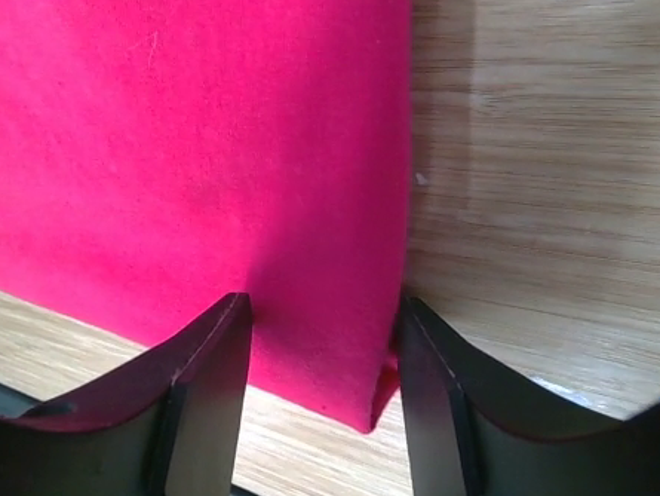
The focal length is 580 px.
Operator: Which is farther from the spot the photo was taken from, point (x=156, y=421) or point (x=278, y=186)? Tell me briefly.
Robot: That would be point (x=278, y=186).
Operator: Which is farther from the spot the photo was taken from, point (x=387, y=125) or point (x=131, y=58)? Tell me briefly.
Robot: That would be point (x=131, y=58).
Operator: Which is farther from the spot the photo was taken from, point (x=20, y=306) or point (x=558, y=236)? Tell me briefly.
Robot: That would be point (x=20, y=306).
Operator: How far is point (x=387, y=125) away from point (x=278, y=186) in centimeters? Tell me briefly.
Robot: Around 3.0 centimeters.
